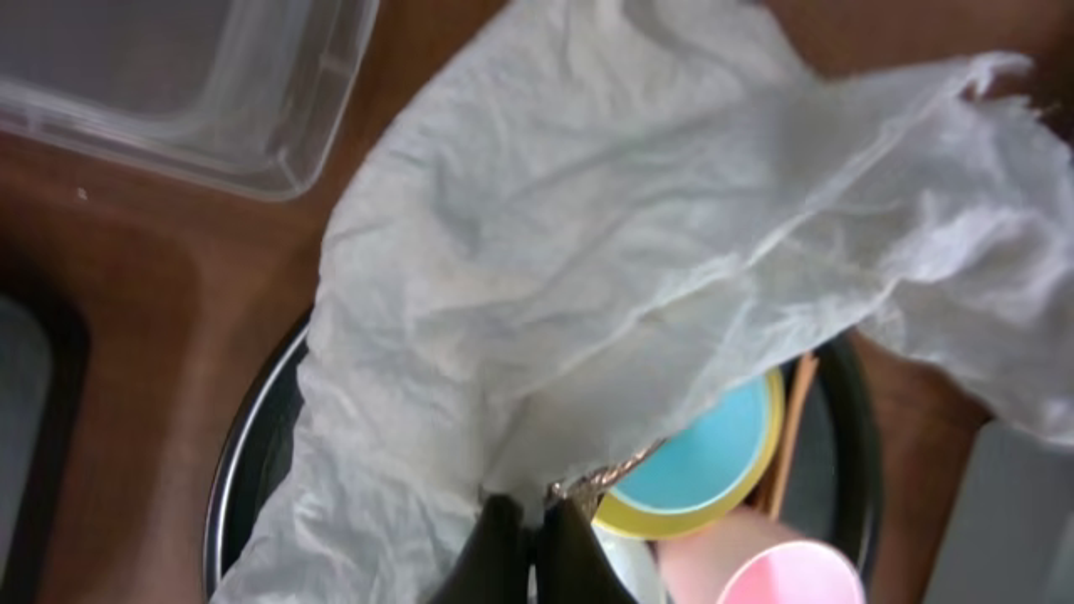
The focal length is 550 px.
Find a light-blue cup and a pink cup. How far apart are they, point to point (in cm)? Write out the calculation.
Light-blue cup: at (698, 467), depth ≈ 22.0 cm
Pink cup: at (744, 562), depth ≈ 23.2 cm
Offset in the image plane ≈ 5.0 cm
Depth offset = 23.2 - 22.0 = 1.2 cm
Straight-line distance = √(offset in the image plane² + depth offset²) = √(5.0² + 1.2²) = 5.1 cm
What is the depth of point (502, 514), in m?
0.074
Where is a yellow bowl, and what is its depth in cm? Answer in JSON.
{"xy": [640, 525], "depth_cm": 23.8}
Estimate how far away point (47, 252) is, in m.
0.236
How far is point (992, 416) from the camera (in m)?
0.360
